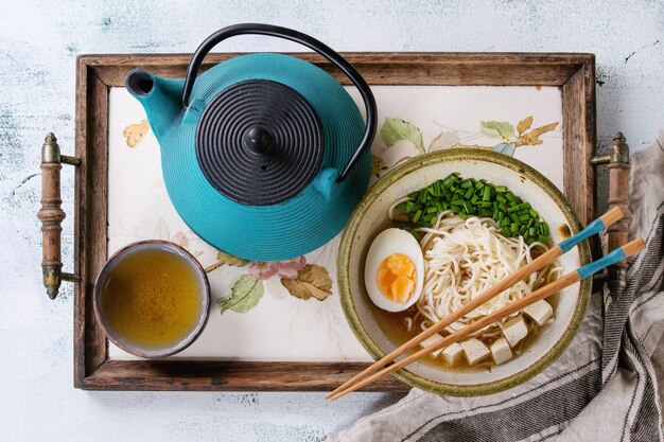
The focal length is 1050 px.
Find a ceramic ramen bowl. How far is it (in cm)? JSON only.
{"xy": [378, 223], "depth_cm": 72.5}
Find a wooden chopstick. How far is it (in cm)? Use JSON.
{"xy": [506, 311], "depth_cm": 66.8}
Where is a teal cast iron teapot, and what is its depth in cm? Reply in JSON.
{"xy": [261, 146], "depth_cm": 64.5}
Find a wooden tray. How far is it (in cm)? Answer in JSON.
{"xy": [376, 74], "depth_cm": 75.4}
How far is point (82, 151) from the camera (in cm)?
75.4
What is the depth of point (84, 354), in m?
0.751
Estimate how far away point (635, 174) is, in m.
0.749
